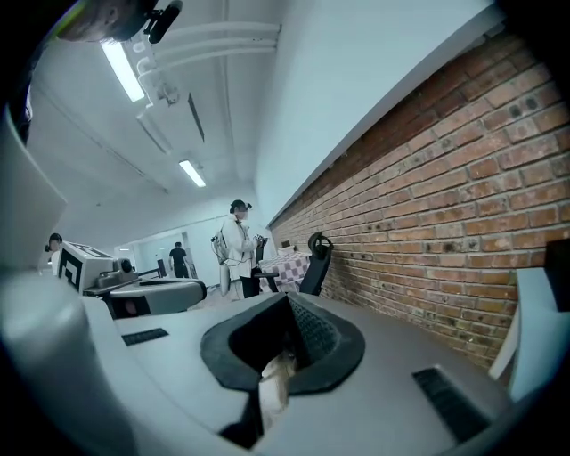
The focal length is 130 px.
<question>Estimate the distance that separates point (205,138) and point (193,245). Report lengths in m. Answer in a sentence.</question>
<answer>The estimated distance from point (193,245) to point (205,138) is 2.989 m.</answer>
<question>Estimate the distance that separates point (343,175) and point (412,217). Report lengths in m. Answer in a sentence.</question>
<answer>The estimated distance from point (412,217) to point (343,175) is 0.485 m.</answer>
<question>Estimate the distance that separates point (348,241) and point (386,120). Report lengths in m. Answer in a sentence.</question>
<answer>The estimated distance from point (386,120) to point (348,241) is 0.759 m.</answer>
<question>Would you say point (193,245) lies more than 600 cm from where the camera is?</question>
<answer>No.</answer>
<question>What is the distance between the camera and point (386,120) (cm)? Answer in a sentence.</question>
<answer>Point (386,120) has a depth from the camera of 42.4 cm.</answer>
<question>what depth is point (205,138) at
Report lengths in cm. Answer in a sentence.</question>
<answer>Point (205,138) has a depth from the camera of 204.8 cm.</answer>
